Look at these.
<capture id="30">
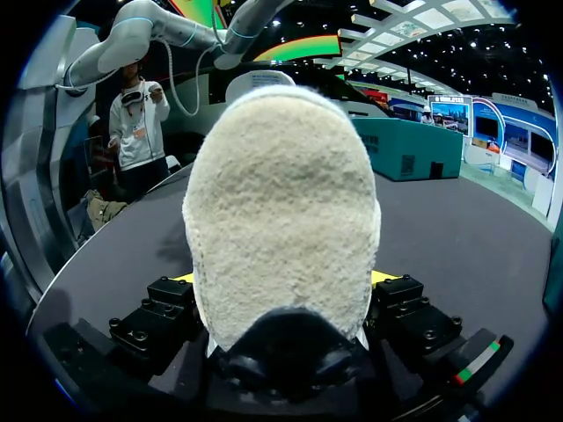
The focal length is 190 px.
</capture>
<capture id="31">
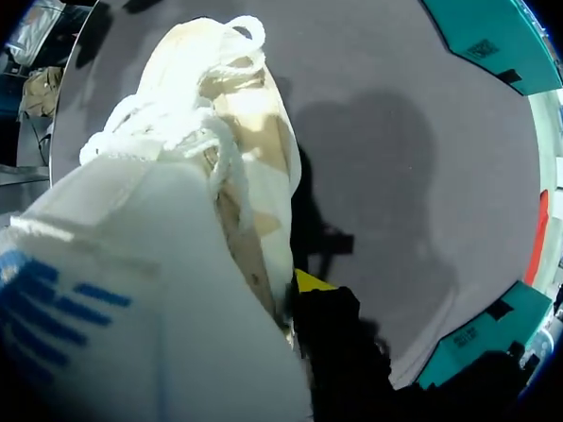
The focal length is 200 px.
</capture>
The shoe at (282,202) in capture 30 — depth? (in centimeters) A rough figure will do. 6 cm
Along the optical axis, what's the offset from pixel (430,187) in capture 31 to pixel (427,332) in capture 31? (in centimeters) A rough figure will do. 3 cm
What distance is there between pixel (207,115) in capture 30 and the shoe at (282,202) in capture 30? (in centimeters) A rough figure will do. 263 cm
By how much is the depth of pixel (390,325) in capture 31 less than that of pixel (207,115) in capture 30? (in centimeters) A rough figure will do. 200 cm
